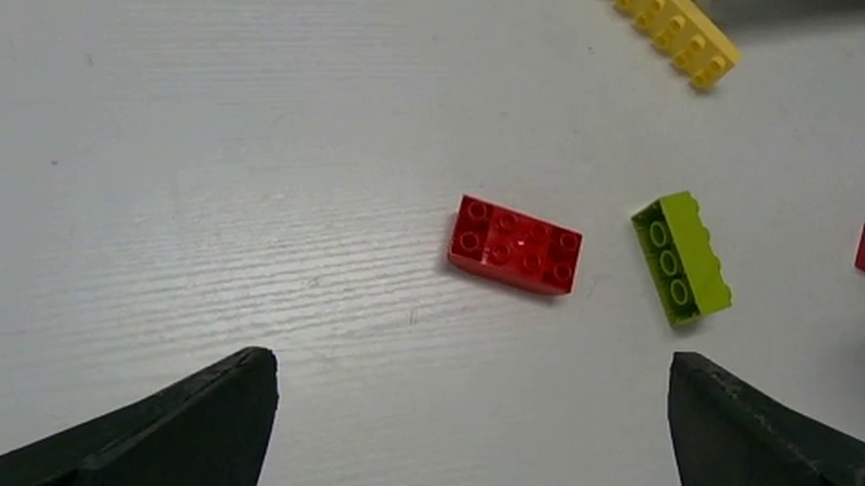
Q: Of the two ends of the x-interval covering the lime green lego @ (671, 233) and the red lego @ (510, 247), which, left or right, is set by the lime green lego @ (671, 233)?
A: Right.
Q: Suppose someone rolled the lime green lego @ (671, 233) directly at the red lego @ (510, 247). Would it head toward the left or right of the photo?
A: Left.
